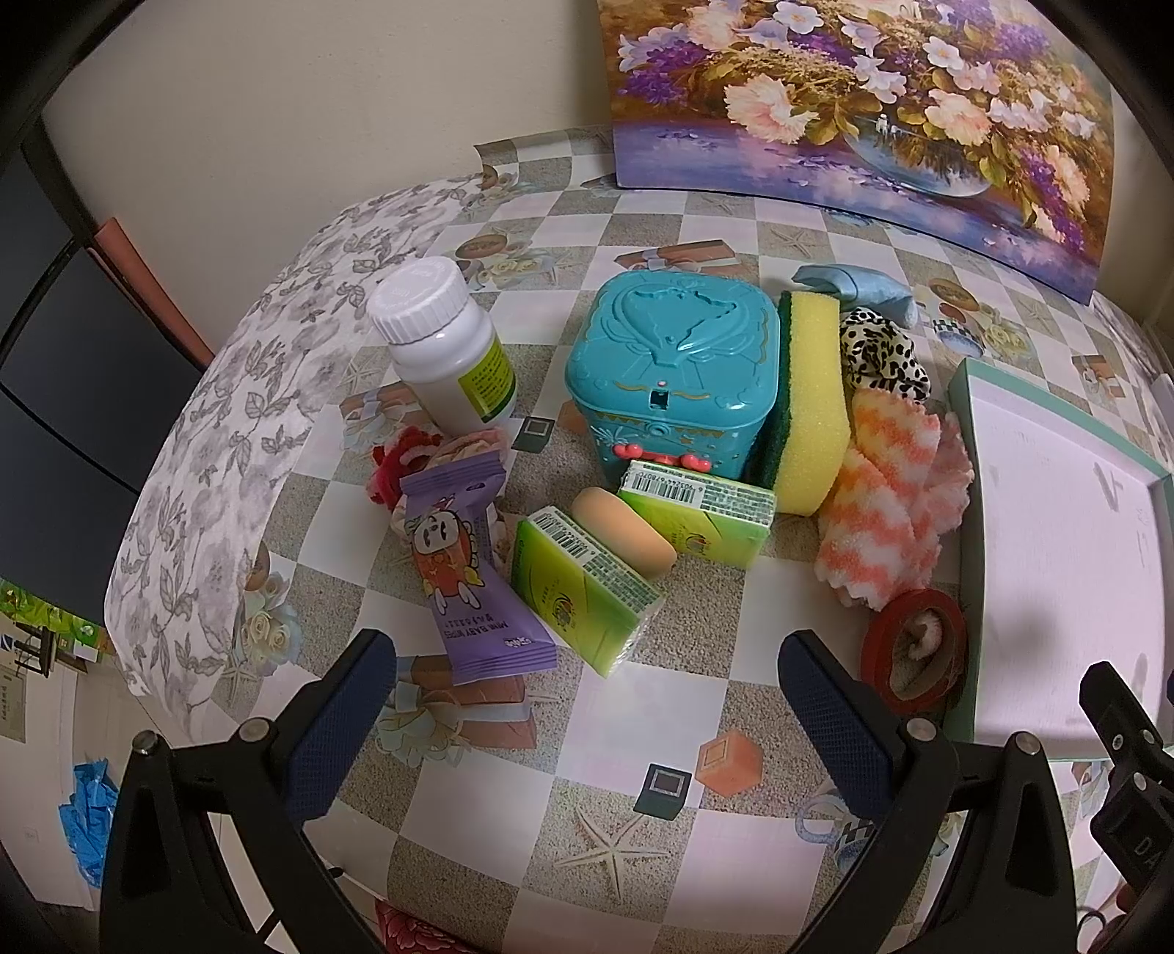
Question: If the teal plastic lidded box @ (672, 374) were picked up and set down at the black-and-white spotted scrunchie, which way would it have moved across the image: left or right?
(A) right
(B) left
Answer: (A) right

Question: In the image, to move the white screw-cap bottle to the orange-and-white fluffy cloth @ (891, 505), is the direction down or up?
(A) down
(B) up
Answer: (A) down

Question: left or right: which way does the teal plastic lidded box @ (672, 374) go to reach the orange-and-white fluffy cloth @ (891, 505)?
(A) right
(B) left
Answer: (A) right

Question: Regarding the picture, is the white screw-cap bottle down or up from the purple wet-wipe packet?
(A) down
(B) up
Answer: (B) up

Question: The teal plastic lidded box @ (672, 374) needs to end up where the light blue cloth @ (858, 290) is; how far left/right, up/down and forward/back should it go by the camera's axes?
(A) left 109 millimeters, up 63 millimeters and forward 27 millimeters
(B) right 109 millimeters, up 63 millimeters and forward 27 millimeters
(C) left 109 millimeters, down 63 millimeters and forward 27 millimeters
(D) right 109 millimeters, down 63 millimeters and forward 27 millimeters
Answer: (B) right 109 millimeters, up 63 millimeters and forward 27 millimeters

